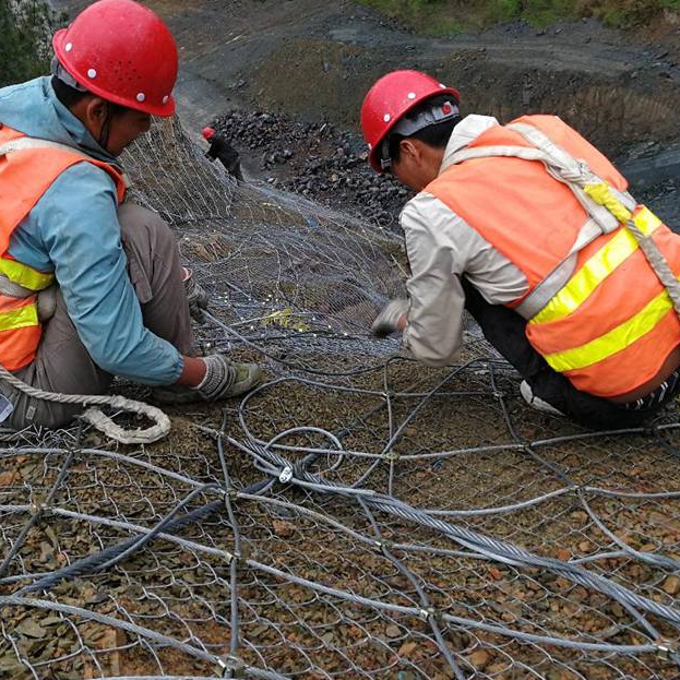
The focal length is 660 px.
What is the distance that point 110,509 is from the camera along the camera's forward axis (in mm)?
2095

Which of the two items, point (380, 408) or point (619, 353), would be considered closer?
point (619, 353)

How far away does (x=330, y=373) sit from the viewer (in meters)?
3.27

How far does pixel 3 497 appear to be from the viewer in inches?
83.1

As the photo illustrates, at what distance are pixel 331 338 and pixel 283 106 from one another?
13.6m

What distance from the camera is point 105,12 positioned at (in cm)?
205

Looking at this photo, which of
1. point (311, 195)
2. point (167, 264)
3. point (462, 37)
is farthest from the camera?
point (462, 37)

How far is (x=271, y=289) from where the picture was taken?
5035 mm

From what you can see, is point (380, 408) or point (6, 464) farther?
point (380, 408)

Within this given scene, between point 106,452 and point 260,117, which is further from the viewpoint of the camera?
point 260,117

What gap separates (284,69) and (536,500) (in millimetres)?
16621

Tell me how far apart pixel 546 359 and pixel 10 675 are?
5.98ft

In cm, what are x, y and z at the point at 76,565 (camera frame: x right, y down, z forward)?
(-72, 62, 181)

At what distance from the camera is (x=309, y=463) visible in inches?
98.5

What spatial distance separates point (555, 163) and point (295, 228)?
4973 mm

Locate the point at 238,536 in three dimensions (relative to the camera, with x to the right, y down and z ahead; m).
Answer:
(-0.31, 0.59, 2.01)

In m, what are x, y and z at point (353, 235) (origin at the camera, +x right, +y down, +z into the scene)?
(0.14, -1.15, 7.26)

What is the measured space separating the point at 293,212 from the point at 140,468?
5563 millimetres

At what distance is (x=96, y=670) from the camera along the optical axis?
1554mm

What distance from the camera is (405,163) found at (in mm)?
2554

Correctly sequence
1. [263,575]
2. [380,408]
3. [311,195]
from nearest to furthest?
1. [263,575]
2. [380,408]
3. [311,195]

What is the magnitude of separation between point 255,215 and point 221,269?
6.49 feet

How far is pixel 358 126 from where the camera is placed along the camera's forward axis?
48.6 ft
